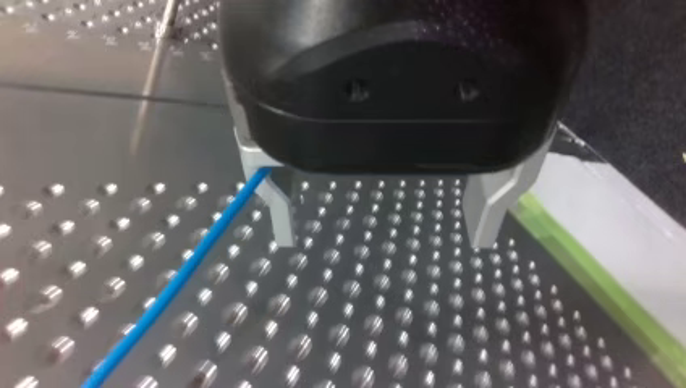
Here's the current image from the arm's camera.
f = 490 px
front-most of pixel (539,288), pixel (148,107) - Pixel (148,107).
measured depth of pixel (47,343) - 15.0cm.
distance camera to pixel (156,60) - 29.6cm.
